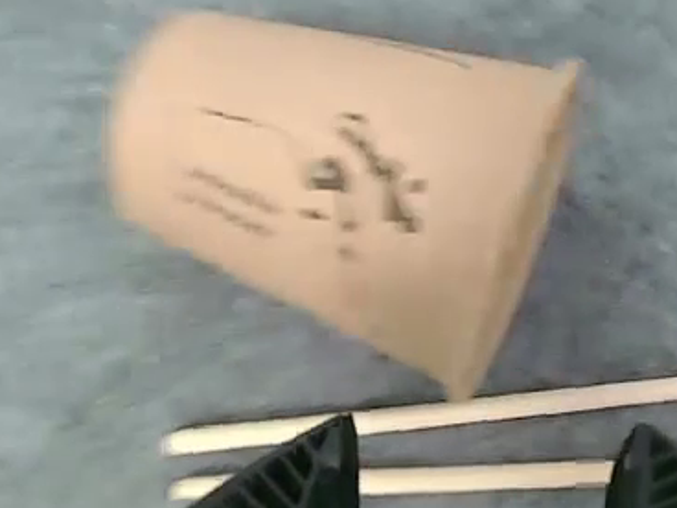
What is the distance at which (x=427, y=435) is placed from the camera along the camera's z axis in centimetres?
20.5

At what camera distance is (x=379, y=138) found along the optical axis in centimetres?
16.4

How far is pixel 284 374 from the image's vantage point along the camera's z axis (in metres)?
0.213

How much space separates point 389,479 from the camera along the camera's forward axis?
0.201 metres

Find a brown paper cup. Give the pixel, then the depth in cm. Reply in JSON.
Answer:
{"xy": [346, 190], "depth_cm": 16.6}

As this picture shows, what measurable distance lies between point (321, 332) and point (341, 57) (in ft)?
0.237

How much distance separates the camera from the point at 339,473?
118 mm

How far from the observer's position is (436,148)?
0.158 metres

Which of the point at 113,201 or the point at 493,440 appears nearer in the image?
the point at 493,440

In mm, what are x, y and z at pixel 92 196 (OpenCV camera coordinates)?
(-65, -15, 231)

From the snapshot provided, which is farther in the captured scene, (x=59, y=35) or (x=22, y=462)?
(x=59, y=35)

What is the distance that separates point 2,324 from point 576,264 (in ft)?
0.491

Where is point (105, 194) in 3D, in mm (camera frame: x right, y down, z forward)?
(-62, -16, 231)

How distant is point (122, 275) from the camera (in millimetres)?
224

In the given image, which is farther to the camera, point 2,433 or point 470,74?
point 2,433

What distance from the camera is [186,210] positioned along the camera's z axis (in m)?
0.185

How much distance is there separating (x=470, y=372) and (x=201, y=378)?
7.5cm

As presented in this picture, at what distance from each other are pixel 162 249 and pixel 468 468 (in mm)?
98
